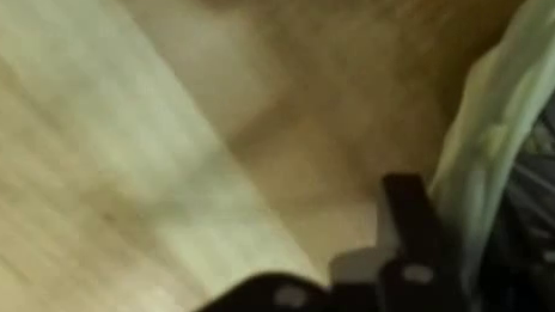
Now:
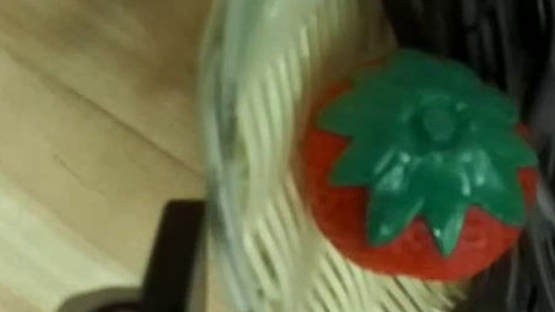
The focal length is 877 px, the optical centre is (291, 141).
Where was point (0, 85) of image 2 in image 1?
out of view
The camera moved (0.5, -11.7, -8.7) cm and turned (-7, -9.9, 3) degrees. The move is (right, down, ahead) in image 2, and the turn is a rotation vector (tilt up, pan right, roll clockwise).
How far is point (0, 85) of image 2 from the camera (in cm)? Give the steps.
Same point in image 1: out of view, so can't triangulate
Depth by eye ≈ 19.4 cm
